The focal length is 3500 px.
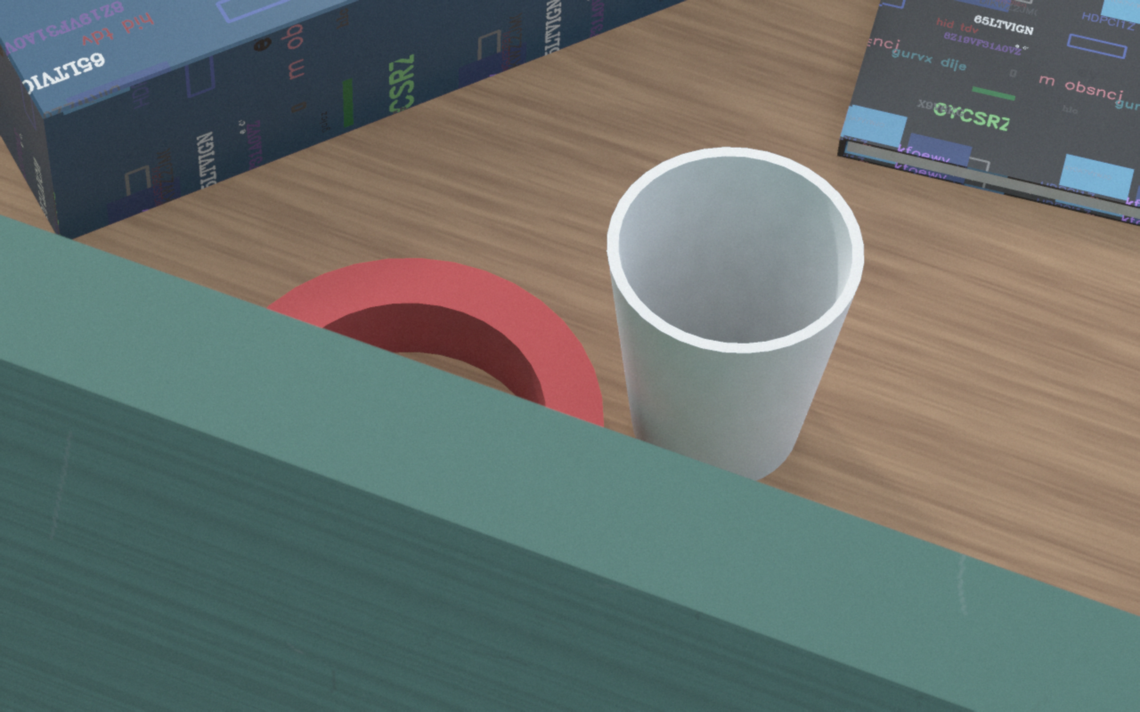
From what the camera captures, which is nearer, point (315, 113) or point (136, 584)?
point (136, 584)

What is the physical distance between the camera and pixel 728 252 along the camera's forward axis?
971mm

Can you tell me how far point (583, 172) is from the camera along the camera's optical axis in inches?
40.99

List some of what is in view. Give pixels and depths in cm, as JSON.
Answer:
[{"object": "cup", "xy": [733, 284], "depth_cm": 98.0}]

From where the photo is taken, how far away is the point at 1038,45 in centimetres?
106.4

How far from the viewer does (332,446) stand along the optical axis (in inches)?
16.80

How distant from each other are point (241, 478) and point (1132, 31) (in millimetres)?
680

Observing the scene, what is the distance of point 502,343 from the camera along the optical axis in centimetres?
98.1

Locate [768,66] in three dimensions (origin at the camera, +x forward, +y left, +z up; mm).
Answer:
(1067, -60, 88)

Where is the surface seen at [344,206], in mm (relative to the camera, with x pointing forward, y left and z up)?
(1031, 66, 44)

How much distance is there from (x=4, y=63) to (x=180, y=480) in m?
0.57

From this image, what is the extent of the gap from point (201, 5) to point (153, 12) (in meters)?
0.01

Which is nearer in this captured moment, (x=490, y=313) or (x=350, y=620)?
(x=350, y=620)

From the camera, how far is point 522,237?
3.368ft

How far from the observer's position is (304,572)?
44.5 cm

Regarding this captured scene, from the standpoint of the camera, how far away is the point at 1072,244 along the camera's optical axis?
103.2 cm

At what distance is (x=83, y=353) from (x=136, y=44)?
564 mm

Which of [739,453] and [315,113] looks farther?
[315,113]
